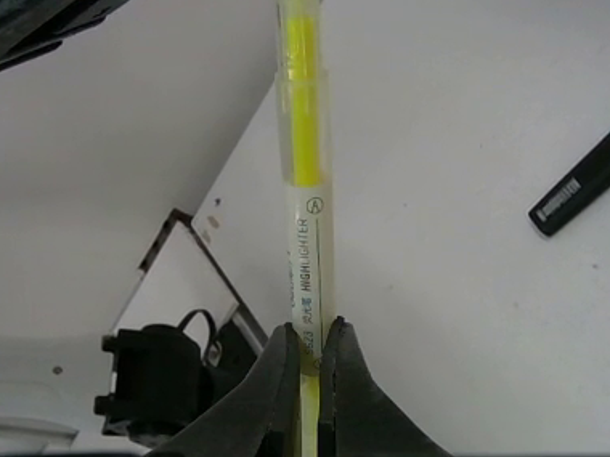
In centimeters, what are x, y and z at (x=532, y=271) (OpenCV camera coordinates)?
(14.9, 2.8, 40.6)

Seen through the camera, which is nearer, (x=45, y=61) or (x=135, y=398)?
(x=135, y=398)

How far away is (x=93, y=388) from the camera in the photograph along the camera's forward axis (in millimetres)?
455

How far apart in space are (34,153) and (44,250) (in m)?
0.122

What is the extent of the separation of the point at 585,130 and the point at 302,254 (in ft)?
1.136

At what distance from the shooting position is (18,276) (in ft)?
2.495

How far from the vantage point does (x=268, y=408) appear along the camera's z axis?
92 millimetres

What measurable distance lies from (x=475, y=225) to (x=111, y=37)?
44.3 cm

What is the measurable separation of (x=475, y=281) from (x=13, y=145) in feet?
1.682

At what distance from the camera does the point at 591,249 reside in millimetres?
380

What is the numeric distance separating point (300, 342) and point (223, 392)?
1.328 feet

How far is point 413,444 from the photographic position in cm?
7.6

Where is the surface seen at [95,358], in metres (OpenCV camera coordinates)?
(-0.151, 0.094, 0.463)

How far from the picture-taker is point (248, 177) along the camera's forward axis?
28.04 inches

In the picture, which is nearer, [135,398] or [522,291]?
[522,291]

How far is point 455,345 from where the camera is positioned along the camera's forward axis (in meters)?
0.433

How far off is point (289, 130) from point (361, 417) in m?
0.056

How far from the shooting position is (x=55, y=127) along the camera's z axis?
700 millimetres

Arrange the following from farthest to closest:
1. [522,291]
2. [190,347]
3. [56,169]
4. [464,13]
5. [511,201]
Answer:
[56,169], [464,13], [190,347], [511,201], [522,291]

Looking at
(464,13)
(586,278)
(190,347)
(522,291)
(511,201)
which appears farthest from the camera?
(464,13)

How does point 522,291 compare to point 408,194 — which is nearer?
point 522,291

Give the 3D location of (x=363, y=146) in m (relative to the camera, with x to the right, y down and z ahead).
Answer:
(0.054, -0.074, 0.578)

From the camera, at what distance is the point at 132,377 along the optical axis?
461 mm
